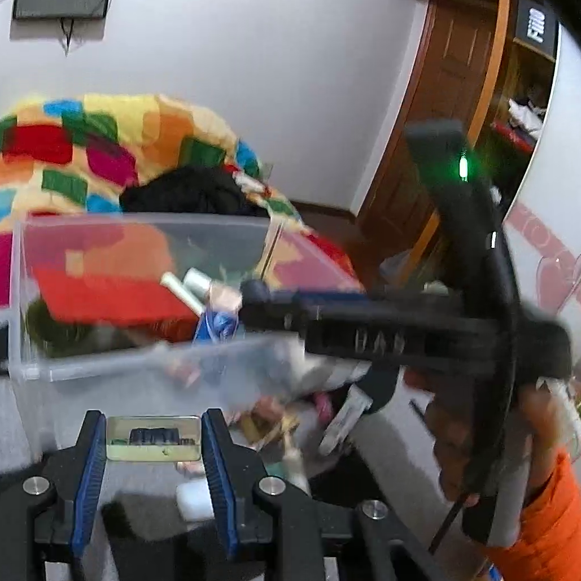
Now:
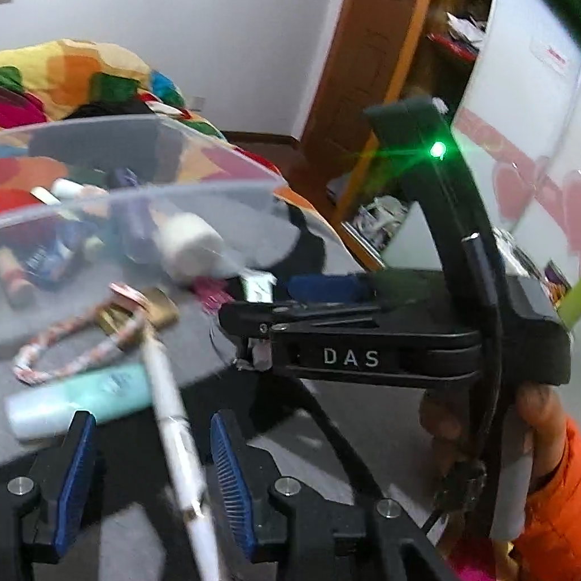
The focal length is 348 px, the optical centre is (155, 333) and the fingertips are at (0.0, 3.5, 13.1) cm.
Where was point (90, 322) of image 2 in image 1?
[233, 424]
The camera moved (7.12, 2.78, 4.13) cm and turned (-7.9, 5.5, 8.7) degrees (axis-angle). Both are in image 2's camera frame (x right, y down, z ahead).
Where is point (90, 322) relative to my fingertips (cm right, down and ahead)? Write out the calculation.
Match in image 1: (233, 424)
Lens distortion: small
Without the rotation = (233, 424) rotated by (7.9, -5.5, -8.7) degrees = (206, 363)
Disparity in x = 206 - 90 = 116 px
Pixels from centre = 206 - 155 = 51 px
Depth = (focal length · move right - pixels from centre · move ahead) / disparity = (348 · 7.12 - 51 · 4.13) / 116 = (2477.76 - 210.63) / 116 = 2267.13 / 116 = 19.5 cm
Right of the camera = (x - centre x) · depth / focal length = (90 - 155) · 19.5 / 348 = -3.6 cm
Down from the camera = (y - centre y) · depth / focal length = (322 - 333) · 19.5 / 348 = -0.6 cm
From the fingertips = (right, down, depth) - fingertips = (-3.6, -0.6, 19.5) - (0.0, 3.5, 13.1) = (-3.6, -4.1, 6.4) cm
Would the fingertips close on that exact spot? no
